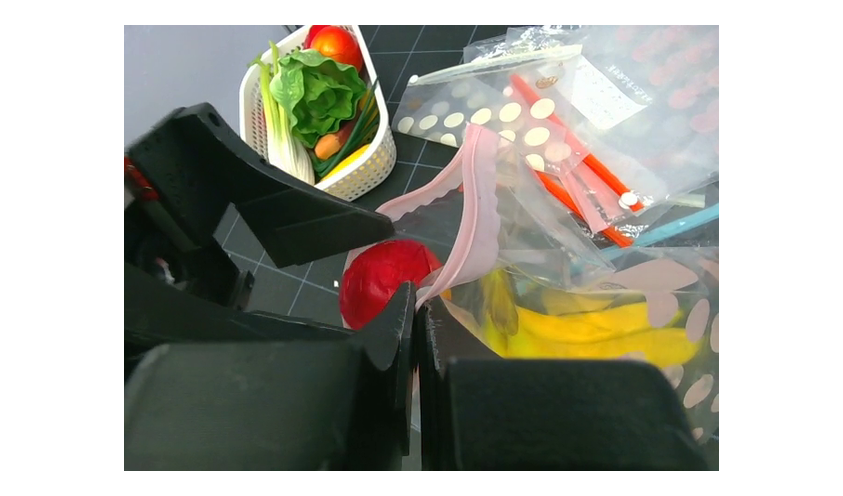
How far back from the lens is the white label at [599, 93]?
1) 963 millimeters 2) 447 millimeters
2
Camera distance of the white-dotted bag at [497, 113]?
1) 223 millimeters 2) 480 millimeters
2
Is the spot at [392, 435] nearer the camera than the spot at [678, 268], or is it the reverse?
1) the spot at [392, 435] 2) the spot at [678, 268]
1
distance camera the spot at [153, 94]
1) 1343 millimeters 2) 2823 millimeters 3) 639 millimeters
3
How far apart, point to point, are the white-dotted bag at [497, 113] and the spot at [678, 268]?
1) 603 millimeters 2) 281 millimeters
2
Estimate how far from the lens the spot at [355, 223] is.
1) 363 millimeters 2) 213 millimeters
2
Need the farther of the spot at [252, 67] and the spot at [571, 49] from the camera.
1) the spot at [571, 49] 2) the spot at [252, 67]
2
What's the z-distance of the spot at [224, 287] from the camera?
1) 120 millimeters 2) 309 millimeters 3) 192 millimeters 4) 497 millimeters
3
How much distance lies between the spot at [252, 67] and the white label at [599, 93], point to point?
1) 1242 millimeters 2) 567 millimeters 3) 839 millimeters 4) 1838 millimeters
2
